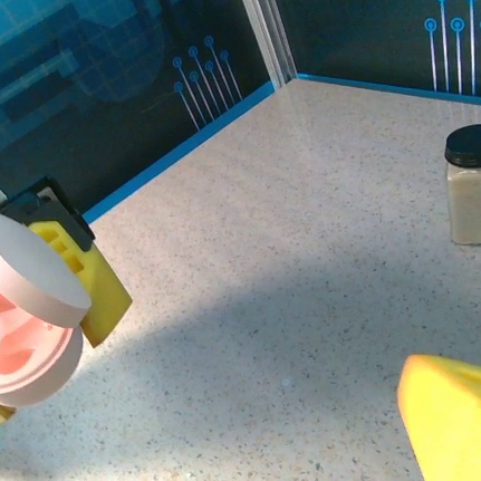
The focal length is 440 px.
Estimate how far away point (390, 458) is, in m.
0.302
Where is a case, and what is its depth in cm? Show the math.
Position in the image: (19, 342)
Opposite edges: (14, 407), (30, 230)
Apparent size = √((30 - 14)² + (407 - 230)²) = 178 px
Physical size ≈ 5.9 cm
Distance from the camera = focal length · physical size / apparent size = 440 · 5.9 / 178 = 14.6 cm
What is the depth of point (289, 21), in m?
0.799
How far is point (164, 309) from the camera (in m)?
0.507
